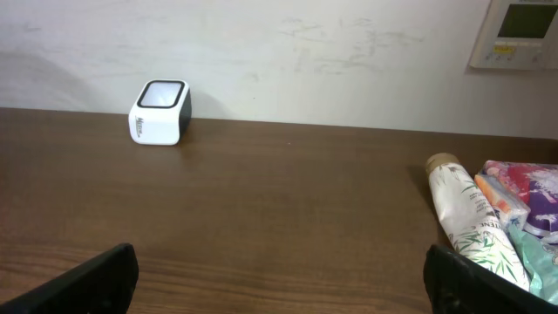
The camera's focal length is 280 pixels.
From this vantage point, how far off is the surface at (472, 268)?
=> 7.3 centimetres
Report the depth value at the surface at (190, 162).
=> 46.9 centimetres
Tell me the distance from the camera to the surface at (468, 177).
=> 36.9 centimetres
